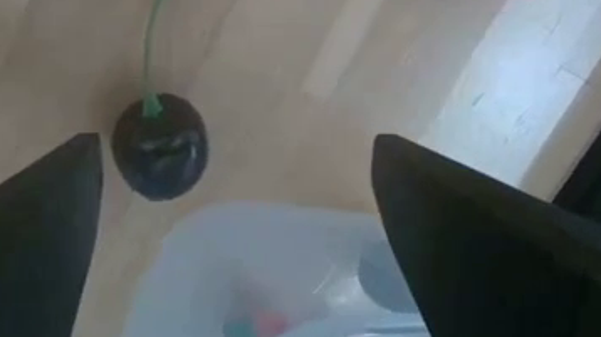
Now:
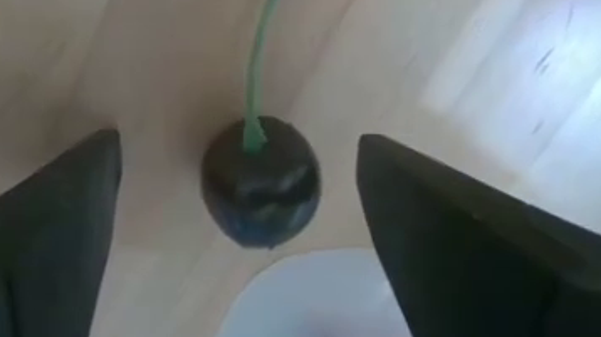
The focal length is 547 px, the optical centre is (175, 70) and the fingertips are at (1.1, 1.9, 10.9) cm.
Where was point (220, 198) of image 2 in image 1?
[129, 156]
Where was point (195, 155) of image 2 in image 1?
[109, 125]
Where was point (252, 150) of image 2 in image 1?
[150, 116]
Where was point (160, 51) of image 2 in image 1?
[76, 38]
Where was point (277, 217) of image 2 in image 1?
[172, 169]
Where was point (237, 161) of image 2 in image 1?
[138, 125]
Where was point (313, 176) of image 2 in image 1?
[204, 139]
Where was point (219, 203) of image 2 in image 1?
[127, 164]
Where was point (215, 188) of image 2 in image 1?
[123, 151]
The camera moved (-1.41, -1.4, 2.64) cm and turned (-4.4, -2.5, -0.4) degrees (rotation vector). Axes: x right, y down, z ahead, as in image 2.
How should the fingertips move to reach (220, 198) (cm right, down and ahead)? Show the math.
In image 1: (129, 156)
Lens distortion: small
With the camera's turn undone = (129, 156) rotated by (4.4, 2.5, 0.4) degrees = (153, 113)
Disparity in y = 113 - 198 = -85 px
Pixels from centre = 113 - 70 = 43 px
Depth = (focal length * move down - pixels from centre * move ahead) / disparity = (547 * (-1.4) - 43 * 2.64) / (-85) = (-765.8 - 113.52) / (-85) = -879.32 / (-85) = 10.3 cm
Right of the camera = (x - centre x) * depth / focal length = (220 - 175) * 10.3 / 547 = 0.8 cm
Down from the camera = (y - centre y) * depth / focal length = (198 - 70) * 10.3 / 547 = 2.4 cm
Offset = (right, down, depth) - fingertips = (0.8, 2.4, 10.3) - (1.1, 1.9, 10.9) = (-0.3, 0.5, -0.6) cm
Between the fingers? yes
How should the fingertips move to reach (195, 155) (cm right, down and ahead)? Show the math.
In image 1: (109, 125)
Lens distortion: small
With the camera's turn undone = (109, 125) rotated by (4.4, 2.5, 0.4) degrees = (133, 82)
Disparity in y = 82 - 155 = -73 px
Pixels from centre = 82 - 70 = 12 px
Depth = (focal length * move down - pixels from centre * move ahead) / disparity = (547 * (-1.4) - 12 * 2.64) / (-73) = (-765.8 - 31.68) / (-73) = -797.48 / (-73) = 10.9 cm
Right of the camera = (x - centre x) * depth / focal length = (195 - 175) * 10.9 / 547 = 0.4 cm
Down from the camera = (y - centre y) * depth / focal length = (155 - 70) * 10.9 / 547 = 1.7 cm
Offset = (right, down, depth) - fingertips = (0.4, 1.7, 10.9) - (1.1, 1.9, 10.9) = (-0.7, -0.2, 0.0) cm
Between the fingers? yes
